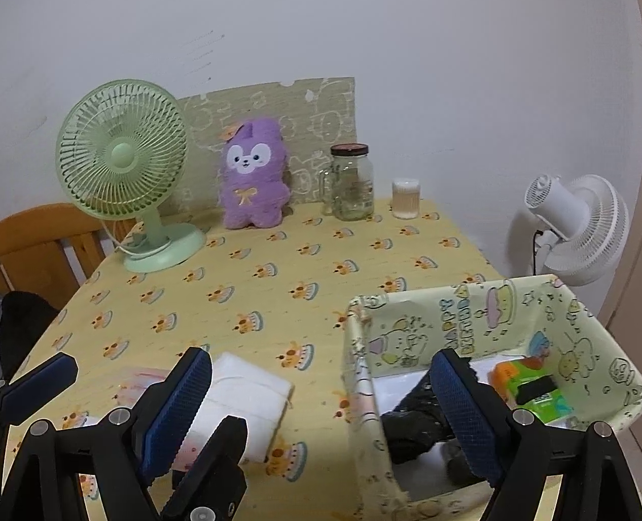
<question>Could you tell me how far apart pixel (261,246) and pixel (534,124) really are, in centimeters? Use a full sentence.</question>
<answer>The vector from pixel (261,246) to pixel (534,124) has a length of 72.4 centimeters.</answer>
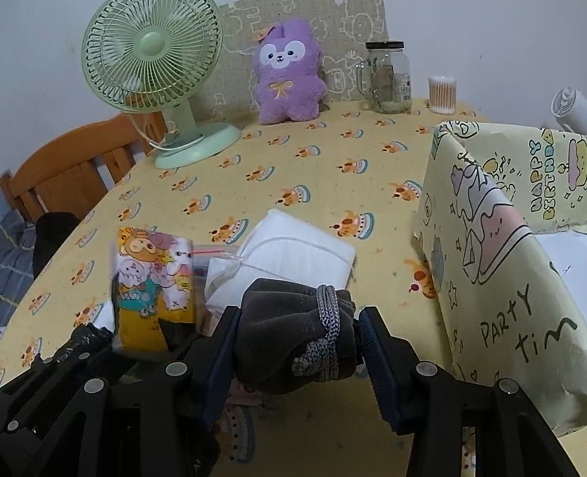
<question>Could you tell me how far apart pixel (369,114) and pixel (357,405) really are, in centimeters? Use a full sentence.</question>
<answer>The vector from pixel (369,114) to pixel (357,405) has a length of 48.7 centimeters.</answer>
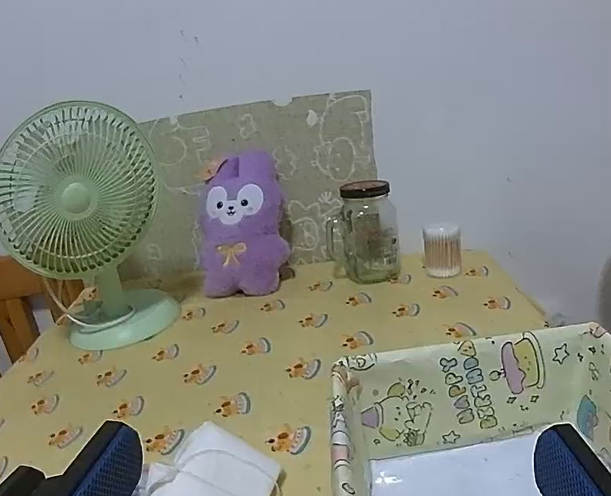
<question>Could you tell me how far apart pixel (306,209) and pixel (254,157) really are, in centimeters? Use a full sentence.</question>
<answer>The vector from pixel (306,209) to pixel (254,157) has a length of 12.3 centimeters.</answer>
